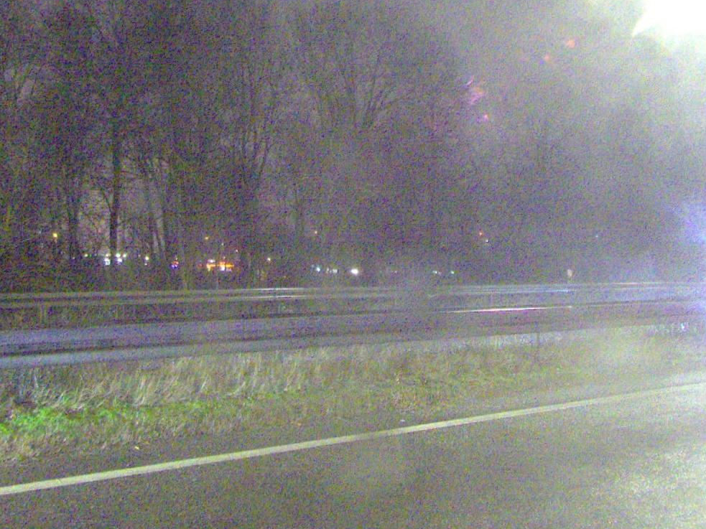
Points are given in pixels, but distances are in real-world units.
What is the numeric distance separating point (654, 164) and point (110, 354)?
65810 millimetres

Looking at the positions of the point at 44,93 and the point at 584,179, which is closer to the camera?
the point at 44,93

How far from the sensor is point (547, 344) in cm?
963

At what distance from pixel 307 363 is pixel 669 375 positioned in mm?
4372

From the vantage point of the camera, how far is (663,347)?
10.7 metres

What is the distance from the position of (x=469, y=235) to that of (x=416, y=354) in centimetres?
5792

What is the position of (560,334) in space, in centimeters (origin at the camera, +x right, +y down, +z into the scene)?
(283, 93, 1024)

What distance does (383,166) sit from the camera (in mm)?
23000

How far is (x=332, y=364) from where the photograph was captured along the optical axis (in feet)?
24.2

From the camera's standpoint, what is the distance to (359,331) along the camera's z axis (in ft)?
24.9

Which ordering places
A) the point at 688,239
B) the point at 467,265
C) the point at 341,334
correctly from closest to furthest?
the point at 341,334, the point at 688,239, the point at 467,265

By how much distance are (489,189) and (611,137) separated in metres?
10.6

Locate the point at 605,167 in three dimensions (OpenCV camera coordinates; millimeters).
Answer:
(18792, -7088, 55902)

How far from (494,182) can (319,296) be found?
175 feet

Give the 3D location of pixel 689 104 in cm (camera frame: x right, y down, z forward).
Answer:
(2644, -1229, 5947)

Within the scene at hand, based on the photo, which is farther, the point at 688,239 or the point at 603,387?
the point at 688,239

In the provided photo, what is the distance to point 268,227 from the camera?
37.1 m

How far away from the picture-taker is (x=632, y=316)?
1058 centimetres

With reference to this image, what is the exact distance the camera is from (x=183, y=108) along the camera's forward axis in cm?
2477

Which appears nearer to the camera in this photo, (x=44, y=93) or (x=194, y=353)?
(x=194, y=353)

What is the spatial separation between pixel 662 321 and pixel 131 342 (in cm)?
895

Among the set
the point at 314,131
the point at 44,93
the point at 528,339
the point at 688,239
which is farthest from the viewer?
the point at 688,239

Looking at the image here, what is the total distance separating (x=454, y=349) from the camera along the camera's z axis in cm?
909
